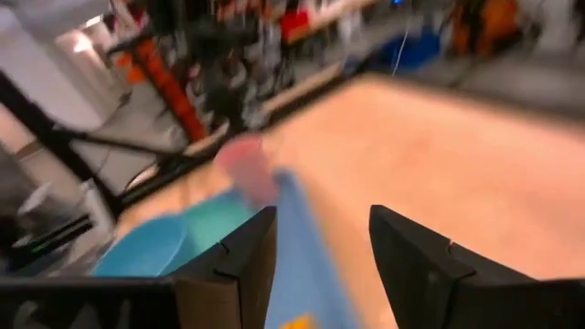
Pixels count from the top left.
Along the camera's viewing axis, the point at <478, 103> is 49 cm out.
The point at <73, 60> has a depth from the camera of 424 cm.
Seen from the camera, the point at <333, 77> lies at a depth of 81 cm.
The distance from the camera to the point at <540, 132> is 39 cm.
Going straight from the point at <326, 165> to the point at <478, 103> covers 27 cm.
